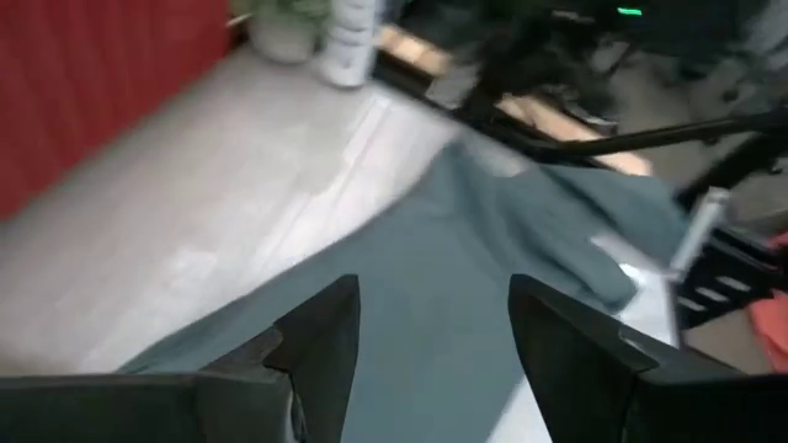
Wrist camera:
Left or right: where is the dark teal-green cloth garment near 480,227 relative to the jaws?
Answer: Right.
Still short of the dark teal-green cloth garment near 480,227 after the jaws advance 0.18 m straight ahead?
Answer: Yes.
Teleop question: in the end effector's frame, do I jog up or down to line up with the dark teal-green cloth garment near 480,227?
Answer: Down.
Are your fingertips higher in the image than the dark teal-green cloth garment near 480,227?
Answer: No.
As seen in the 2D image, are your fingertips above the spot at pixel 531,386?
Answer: Yes.
